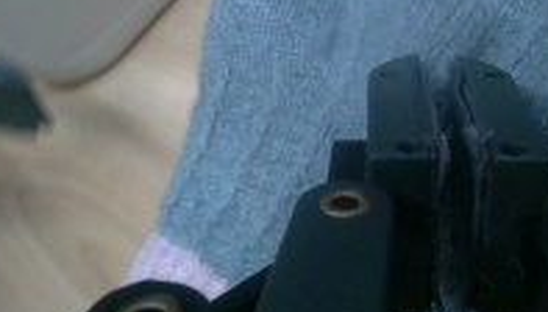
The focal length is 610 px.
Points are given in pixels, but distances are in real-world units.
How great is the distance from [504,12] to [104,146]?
172 millimetres

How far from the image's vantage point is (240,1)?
0.167 m

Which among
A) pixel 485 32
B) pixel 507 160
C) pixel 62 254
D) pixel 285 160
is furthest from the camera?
pixel 62 254

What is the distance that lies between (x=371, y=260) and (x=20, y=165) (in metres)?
0.216

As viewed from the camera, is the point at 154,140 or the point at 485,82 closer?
the point at 485,82

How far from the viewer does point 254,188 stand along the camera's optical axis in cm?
14.8

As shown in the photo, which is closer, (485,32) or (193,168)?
(485,32)

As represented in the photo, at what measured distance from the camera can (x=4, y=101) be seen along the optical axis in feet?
0.564

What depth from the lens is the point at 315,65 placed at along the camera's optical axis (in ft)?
0.492

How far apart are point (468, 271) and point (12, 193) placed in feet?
0.660

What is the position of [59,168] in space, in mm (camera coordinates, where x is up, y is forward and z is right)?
(-4, 244, -78)

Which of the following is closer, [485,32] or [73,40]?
[485,32]

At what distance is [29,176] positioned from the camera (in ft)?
0.809

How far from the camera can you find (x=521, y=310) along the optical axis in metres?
0.078

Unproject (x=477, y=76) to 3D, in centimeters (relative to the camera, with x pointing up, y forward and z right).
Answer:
(1.2, 9.1, 3.2)

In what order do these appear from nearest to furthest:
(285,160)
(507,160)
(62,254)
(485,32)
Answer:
(507,160), (485,32), (285,160), (62,254)

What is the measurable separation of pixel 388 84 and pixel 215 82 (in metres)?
0.081

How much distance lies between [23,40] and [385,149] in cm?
18.8

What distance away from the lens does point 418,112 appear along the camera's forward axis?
3.29 inches

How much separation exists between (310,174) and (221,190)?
0.027 meters

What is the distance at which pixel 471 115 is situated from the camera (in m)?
0.084

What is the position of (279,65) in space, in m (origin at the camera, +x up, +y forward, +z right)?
(0.023, 0.155, 0.002)

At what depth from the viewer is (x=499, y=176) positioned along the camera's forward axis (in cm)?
7.2
